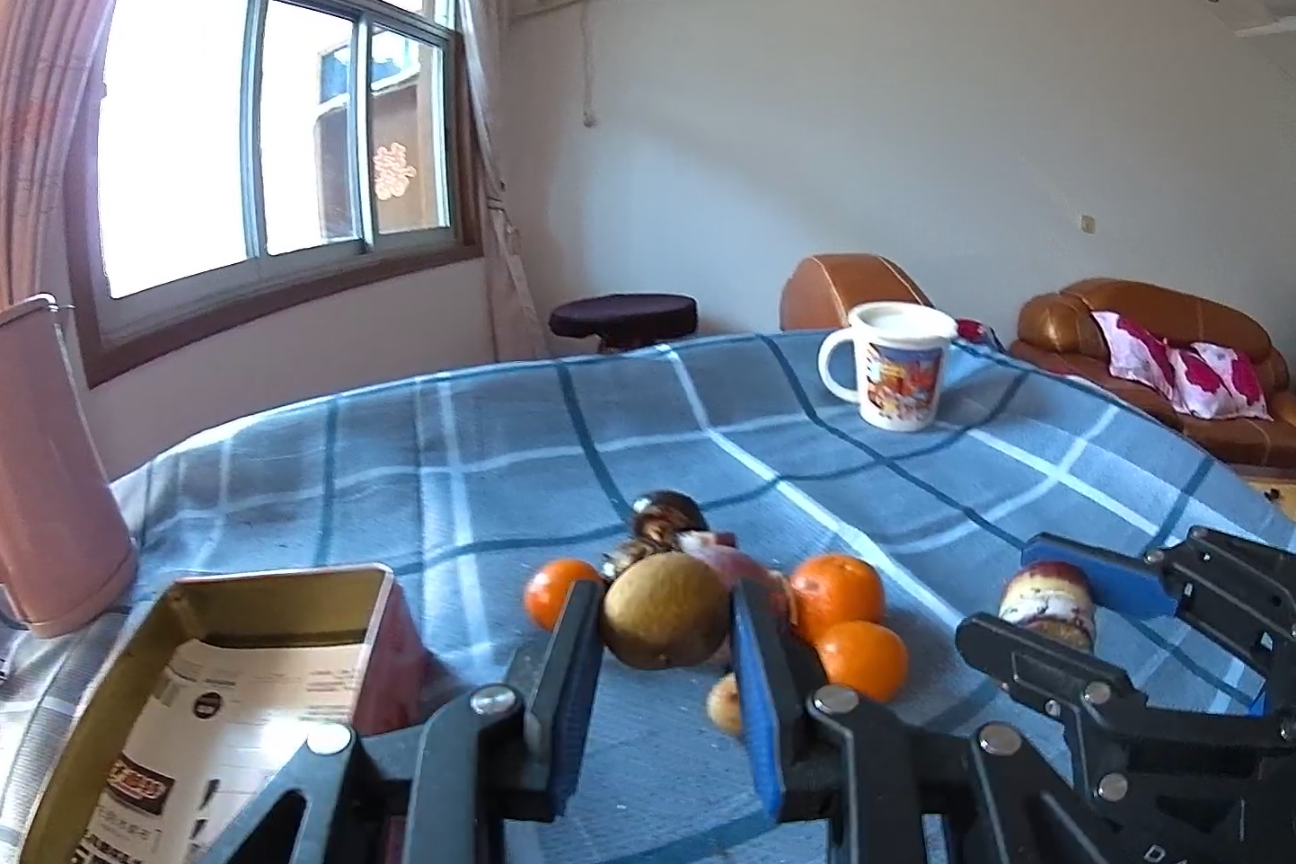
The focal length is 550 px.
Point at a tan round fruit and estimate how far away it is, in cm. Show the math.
Pixel: (668, 610)
Opposite edges: (603, 611), (728, 611)
Size in pixels = 728 − 603 = 125 px
True size ≈ 2.6 cm
Distance = focal length × true size ÷ size in pixels = 550 × 2.6 ÷ 125 = 11.4 cm
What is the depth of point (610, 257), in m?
2.46
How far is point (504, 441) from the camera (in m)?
0.41
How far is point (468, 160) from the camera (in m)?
2.01
